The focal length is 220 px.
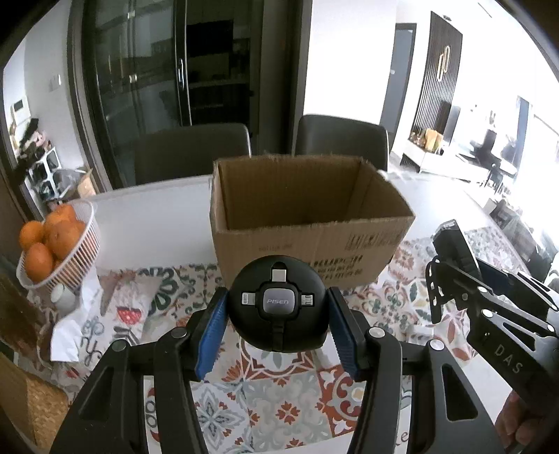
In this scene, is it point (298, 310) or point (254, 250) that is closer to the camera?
point (298, 310)

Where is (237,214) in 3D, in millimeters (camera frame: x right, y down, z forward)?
(-66, -39, 355)

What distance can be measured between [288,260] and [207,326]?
0.180ft

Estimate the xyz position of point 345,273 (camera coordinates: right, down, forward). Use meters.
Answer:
(0.091, 0.048, 0.276)

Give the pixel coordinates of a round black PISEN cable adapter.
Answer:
(278,307)

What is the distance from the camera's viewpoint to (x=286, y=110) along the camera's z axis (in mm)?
1359

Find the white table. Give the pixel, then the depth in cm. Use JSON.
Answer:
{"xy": [150, 226], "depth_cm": 40.1}

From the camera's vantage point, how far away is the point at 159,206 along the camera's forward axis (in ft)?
1.47

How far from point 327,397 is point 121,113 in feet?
5.71

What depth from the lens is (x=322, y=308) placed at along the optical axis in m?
0.10

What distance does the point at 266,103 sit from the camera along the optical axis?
4.316 feet

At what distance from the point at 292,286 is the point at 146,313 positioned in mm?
262

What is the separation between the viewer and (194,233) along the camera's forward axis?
39.4cm

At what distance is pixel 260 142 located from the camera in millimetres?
1529

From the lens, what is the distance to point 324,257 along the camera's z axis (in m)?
0.24

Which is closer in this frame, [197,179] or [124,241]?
[124,241]

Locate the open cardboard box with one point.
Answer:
(307, 220)

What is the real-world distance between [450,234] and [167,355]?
0.627ft

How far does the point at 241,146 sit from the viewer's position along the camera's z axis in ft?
1.83

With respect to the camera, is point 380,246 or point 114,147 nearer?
point 380,246

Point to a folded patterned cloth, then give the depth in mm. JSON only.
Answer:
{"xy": [115, 314], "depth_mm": 206}
